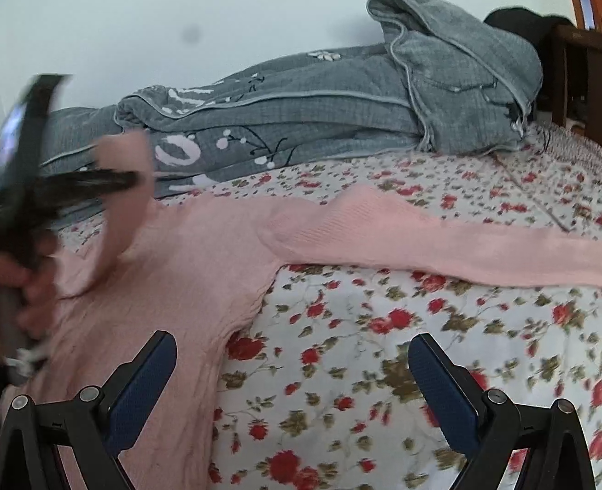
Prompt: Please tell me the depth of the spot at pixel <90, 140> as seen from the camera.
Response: 50.4 centimetres.

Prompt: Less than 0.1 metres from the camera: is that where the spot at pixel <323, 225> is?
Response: No.

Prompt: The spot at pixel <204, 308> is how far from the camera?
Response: 22.8 centimetres.

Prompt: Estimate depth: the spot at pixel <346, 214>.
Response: 27.6 centimetres.

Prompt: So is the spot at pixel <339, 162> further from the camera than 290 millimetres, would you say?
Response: Yes.

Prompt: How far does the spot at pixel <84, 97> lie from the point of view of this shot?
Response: 67.6 centimetres.

